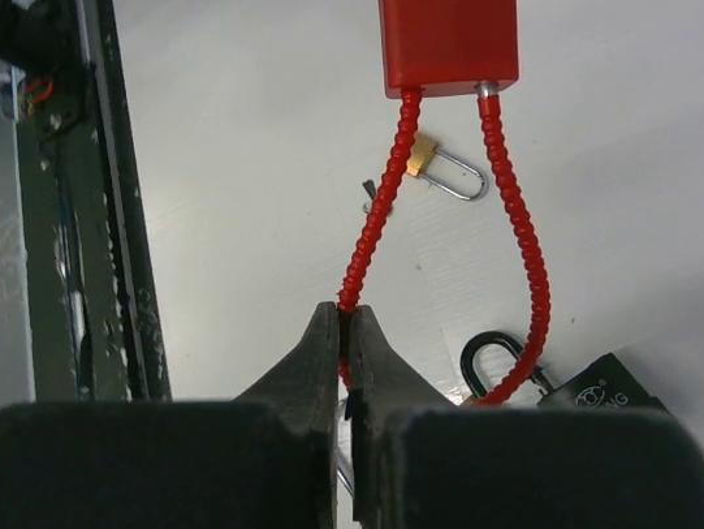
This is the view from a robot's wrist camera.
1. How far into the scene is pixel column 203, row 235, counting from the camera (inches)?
17.7 in.
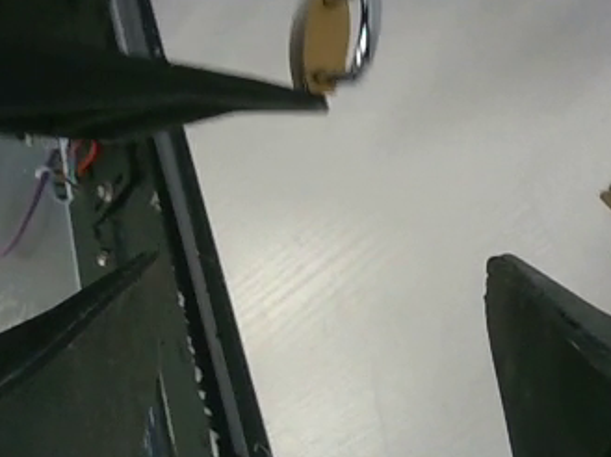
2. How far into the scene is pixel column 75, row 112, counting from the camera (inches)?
6.9 in.
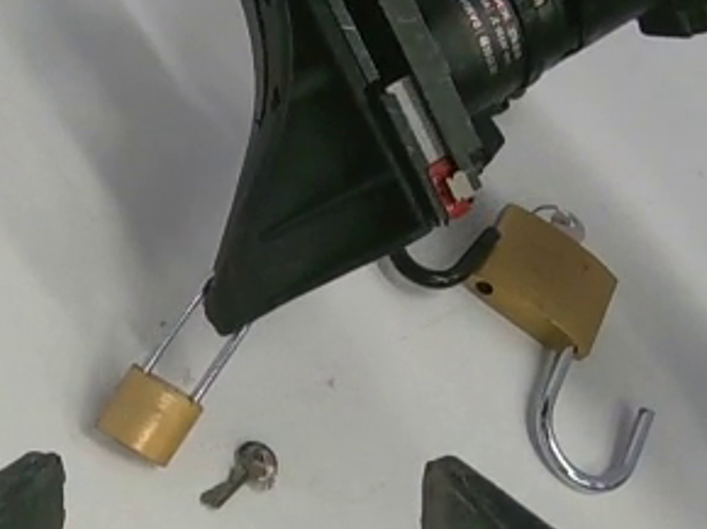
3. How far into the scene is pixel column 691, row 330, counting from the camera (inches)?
20.2 in.
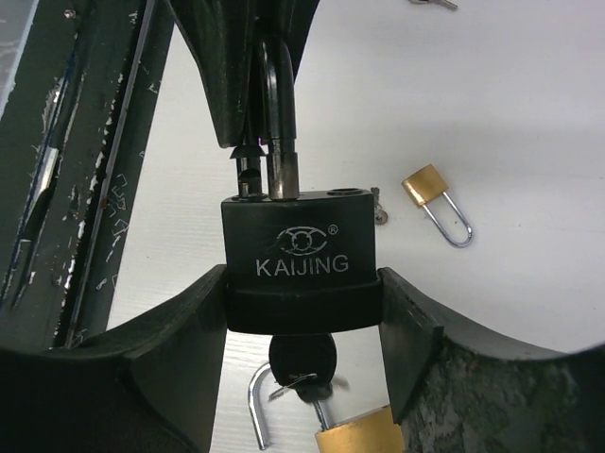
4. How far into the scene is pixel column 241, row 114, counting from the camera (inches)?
4.5 in.
